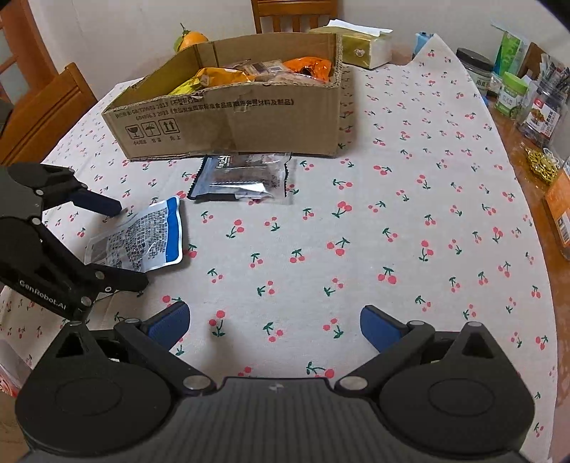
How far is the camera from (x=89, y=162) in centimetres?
31.2

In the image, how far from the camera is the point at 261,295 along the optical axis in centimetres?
17.8

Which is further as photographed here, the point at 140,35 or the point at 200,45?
the point at 140,35

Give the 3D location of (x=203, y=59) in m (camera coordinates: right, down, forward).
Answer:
(-0.127, -0.327, 0.373)

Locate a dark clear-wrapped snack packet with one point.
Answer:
[246,176]

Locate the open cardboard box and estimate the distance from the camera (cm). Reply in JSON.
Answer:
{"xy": [232, 121], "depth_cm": 22.0}

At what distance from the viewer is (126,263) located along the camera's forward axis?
0.202m

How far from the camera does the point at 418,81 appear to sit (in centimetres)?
33.4

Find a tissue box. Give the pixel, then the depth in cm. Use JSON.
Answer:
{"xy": [363, 48], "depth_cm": 33.2}

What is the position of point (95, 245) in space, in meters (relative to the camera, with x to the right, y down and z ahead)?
(-0.181, 0.001, 0.223)

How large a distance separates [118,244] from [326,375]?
0.206 meters

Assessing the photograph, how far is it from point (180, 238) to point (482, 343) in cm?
20.4

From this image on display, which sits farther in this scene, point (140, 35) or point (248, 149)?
point (140, 35)

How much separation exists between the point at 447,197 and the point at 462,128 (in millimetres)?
151

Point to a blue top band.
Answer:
[173,230]

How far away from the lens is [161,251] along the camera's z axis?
200 millimetres

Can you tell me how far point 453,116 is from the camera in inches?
10.81

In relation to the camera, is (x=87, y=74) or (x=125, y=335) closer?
(x=125, y=335)

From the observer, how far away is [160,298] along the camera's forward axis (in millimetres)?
185

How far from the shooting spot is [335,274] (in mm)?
179

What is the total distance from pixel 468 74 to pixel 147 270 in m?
0.491
